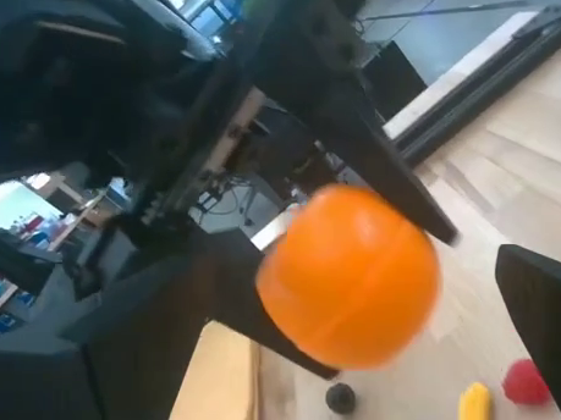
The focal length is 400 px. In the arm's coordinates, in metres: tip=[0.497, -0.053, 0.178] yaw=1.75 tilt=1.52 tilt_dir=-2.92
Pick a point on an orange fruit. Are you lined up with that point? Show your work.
Orange fruit: at (351, 274)
Spot straight below the gripper: (363, 263)
Offset right in the image ≈ -0.003 m
Offset up in the image ≈ -0.004 m
Image right, in the arm's axes = (cos(yaw), sin(yaw)) = (cos(1.75), sin(1.75)) = (-0.178, 0.984)
Image up, in the arm's axes = (-sin(yaw), cos(yaw)) = (-0.984, -0.178)
Move = offset right × image right + offset up × image up = -0.003 × (-0.178, 0.984) + (-0.004) × (-0.984, -0.178) = (0.004, -0.002) m
New position = tip + move = (0.497, -0.053) + (0.004, -0.002) = (0.501, -0.055) m
Length of the move = √(0.004² + (-0.002)²) = 0.004 m
Lined up (within 0.02 m)? 0.004 < 0.02, so yes
